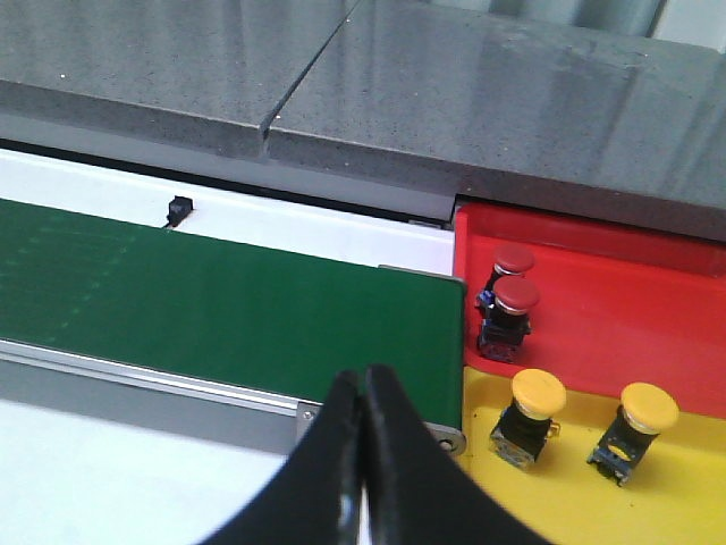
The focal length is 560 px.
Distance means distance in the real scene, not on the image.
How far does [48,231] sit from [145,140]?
20.4 cm

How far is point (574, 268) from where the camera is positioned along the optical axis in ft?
2.061

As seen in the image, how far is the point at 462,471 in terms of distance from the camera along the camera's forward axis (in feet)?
0.251

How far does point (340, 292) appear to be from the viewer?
0.459m

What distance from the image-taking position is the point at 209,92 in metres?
0.661

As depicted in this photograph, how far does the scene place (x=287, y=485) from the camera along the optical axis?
0.073 m

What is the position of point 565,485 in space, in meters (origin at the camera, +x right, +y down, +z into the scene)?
(0.155, 0.170, 0.423)

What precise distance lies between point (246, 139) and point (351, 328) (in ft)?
0.953

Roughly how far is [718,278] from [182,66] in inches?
27.07

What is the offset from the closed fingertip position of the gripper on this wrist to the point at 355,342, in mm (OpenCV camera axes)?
(-6, 30, 302)

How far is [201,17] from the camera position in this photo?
0.869 meters

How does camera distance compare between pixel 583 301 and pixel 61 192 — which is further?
pixel 61 192

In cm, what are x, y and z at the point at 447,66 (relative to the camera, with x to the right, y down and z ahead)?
(13.0, -28.4, 82.7)

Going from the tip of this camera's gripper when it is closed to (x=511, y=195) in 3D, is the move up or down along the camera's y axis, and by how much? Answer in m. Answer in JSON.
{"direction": "up", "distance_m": 0.101}

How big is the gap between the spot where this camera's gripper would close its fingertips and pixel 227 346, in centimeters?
30.3

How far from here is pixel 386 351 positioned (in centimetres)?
41.7

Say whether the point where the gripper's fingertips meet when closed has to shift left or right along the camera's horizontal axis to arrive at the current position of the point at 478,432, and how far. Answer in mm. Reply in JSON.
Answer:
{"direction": "right", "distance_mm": 93}

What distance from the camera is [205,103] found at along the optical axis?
0.635 meters

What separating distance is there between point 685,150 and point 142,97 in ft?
2.106

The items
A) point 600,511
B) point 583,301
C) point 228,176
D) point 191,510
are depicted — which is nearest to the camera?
point 191,510

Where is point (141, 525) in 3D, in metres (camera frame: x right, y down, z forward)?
(-0.142, 0.173, 0.368)

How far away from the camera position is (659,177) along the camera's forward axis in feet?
2.027

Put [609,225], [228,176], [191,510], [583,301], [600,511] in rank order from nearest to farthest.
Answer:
[191,510] < [600,511] < [583,301] < [609,225] < [228,176]

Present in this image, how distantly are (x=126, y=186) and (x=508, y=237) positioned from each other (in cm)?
45.1

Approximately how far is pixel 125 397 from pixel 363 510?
27.6 cm

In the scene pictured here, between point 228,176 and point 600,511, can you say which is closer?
point 600,511

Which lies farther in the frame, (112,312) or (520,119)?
(520,119)
